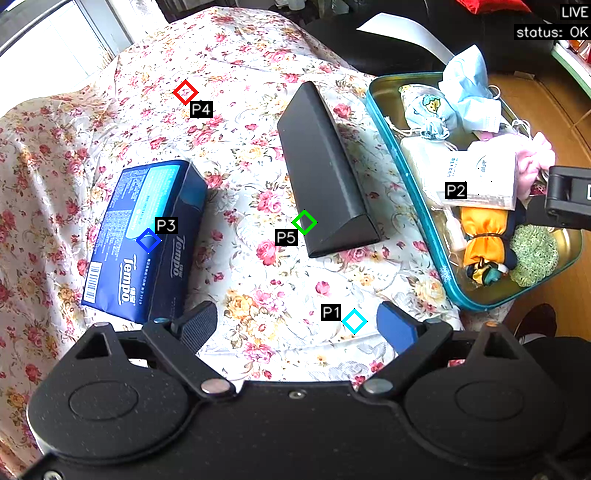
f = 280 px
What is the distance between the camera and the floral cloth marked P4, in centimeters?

Around 36.3 cm.

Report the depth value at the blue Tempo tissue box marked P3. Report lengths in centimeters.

Around 20.0 cm.

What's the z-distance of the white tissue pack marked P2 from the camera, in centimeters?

Around 17.9 cm.

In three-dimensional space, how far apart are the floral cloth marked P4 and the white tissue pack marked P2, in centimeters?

Around 41.2 cm.

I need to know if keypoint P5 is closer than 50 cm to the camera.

Yes.

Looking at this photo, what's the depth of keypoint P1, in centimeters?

Around 20.7 cm.

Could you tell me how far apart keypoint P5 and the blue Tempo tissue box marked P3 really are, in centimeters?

Around 13.0 cm.

